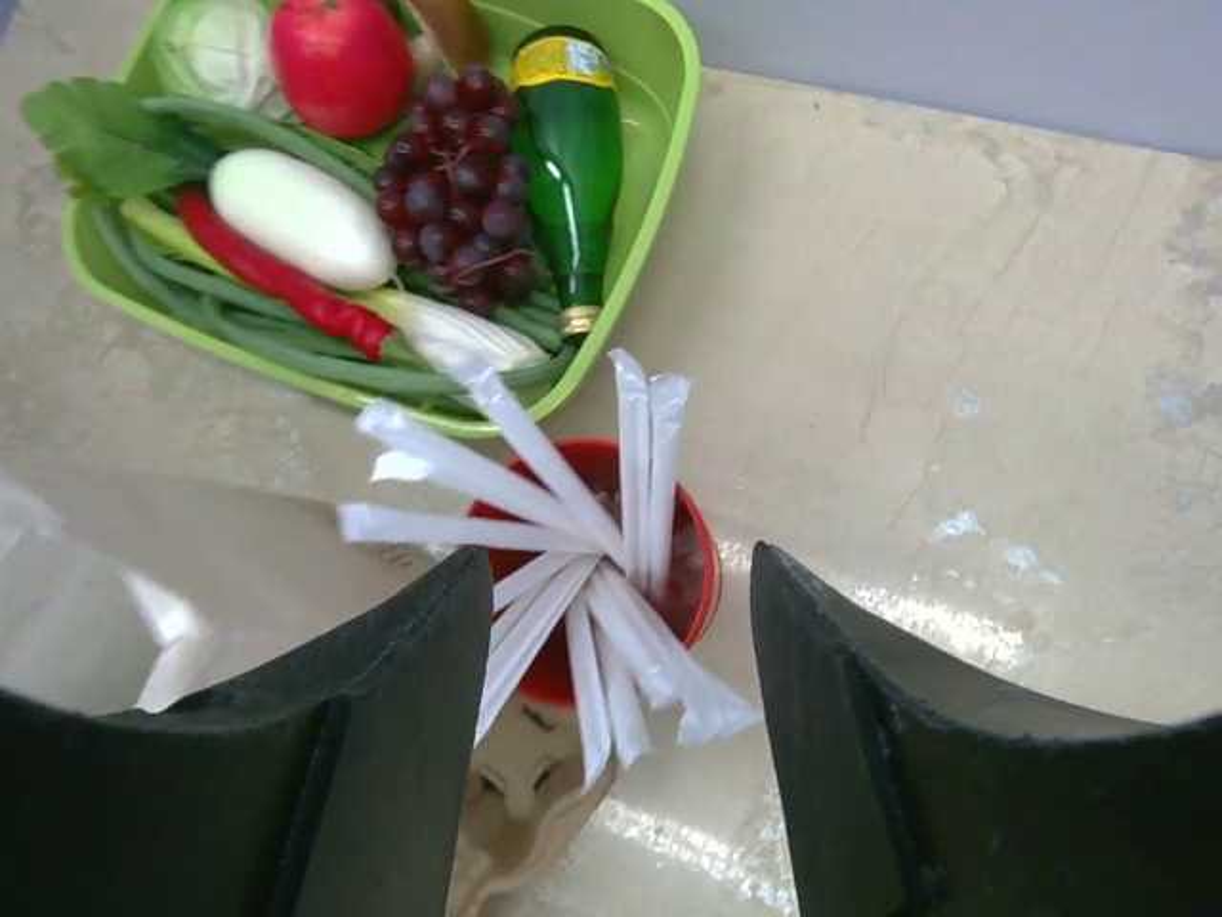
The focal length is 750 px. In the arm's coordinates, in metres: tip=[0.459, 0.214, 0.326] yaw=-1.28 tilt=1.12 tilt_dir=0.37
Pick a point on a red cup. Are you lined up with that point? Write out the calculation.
Red cup: at (600, 453)
Going straight down, the gripper lands at: (703, 621)
Offset right in the picture ≈ -0.034 m
Offset up in the picture ≈ 0.062 m
Picture right, in the arm's axes = (cos(yaw), sin(yaw)) = (cos(-1.28), sin(-1.28)) = (0.287, -0.958)
Picture up, in the arm's axes = (-sin(yaw), cos(yaw)) = (0.958, 0.287)
Move = offset right * picture right + offset up * picture up = -0.034 * (0.287, -0.958) + 0.062 * (0.958, 0.287) = (0.050, 0.050) m
New position = tip + move = (0.459, 0.214) + (0.050, 0.050) = (0.509, 0.264) m
Distance to move = sqrt(0.050^2 + 0.050^2) = 0.071 m
Lined up (within 0.02 m)? 0.071 >= 0.02, so no
